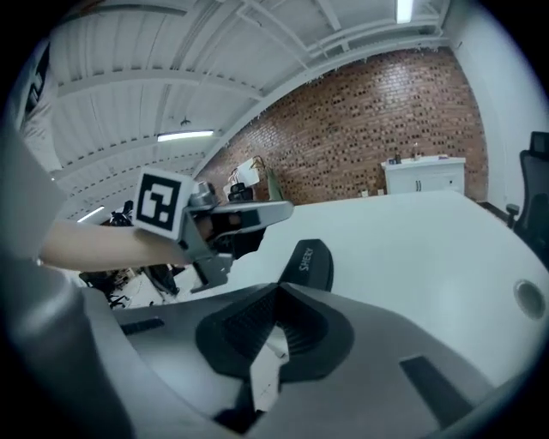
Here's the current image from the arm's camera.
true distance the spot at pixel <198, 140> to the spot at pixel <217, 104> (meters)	1.49
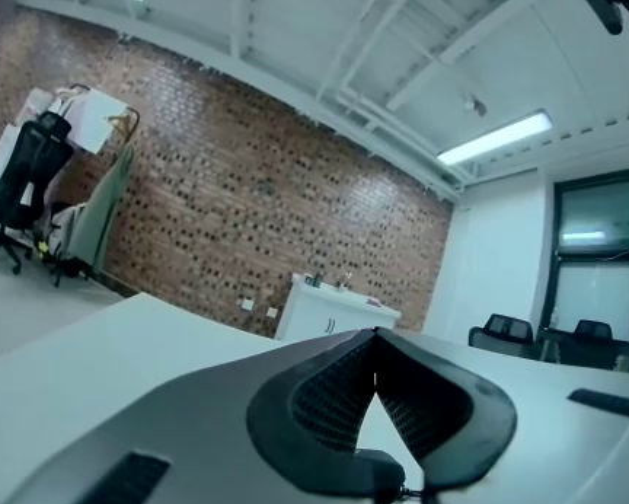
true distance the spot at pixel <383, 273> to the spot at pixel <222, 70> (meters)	2.82
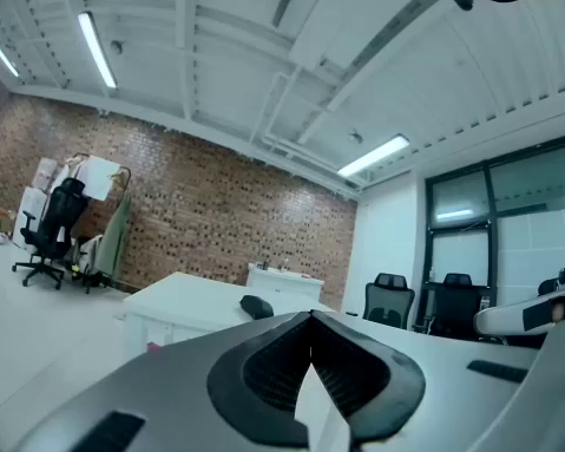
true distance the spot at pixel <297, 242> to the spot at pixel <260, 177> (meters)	1.17
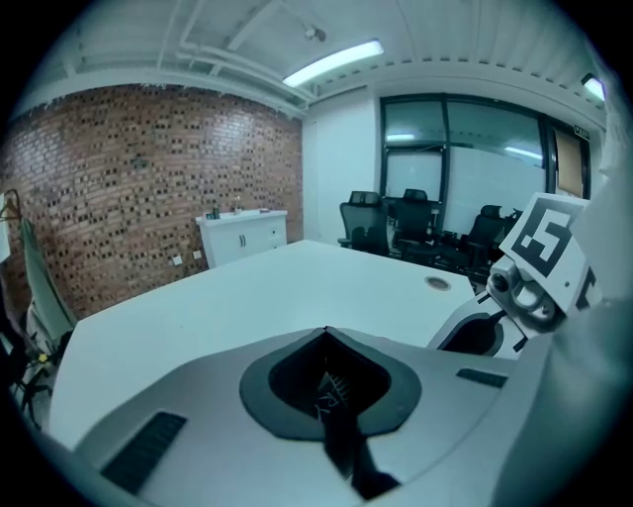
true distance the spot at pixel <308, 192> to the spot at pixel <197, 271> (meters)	2.04
